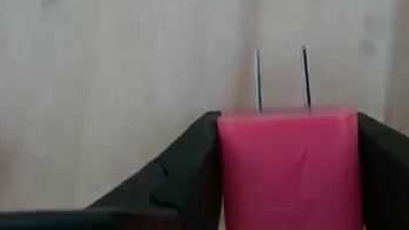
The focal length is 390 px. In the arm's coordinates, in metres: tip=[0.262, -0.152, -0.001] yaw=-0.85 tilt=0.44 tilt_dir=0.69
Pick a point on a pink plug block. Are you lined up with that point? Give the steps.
Pink plug block: pixel (288, 179)
Spot straight below the gripper: (282, 125)
Gap right in the picture ≈ -0.001 m
Gap up in the picture ≈ -0.011 m
Picture right, in the arm's axes = (cos(yaw), sin(yaw)) = (cos(-0.85), sin(-0.85)) = (0.660, -0.751)
Picture up, in the arm's axes = (-sin(yaw), cos(yaw)) = (0.751, 0.660)
Move = gap right * picture right + gap up * picture up = -0.001 * (0.660, -0.751) + (-0.011) * (0.751, 0.660) = (-0.009, -0.007) m
New position = tip + move = (0.262, -0.152) + (-0.009, -0.007) = (0.253, -0.159) m
Distance to move = sqrt((-0.009)^2 + (-0.007)^2) = 0.011 m
Lined up (within 0.02 m)? 0.011 < 0.02, so yes
